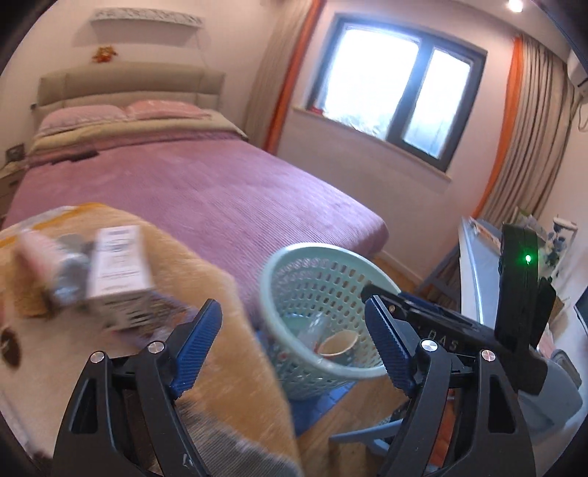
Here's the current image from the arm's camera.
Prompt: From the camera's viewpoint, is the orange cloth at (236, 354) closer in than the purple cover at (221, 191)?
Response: Yes.

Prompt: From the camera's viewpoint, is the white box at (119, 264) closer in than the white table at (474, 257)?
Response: Yes.

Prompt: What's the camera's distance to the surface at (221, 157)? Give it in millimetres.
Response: About 1244 millimetres.

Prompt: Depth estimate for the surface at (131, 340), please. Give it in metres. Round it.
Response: About 0.15 metres.

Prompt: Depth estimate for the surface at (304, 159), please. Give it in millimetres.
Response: About 2181 millimetres.

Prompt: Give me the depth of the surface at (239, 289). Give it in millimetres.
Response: About 506 millimetres.

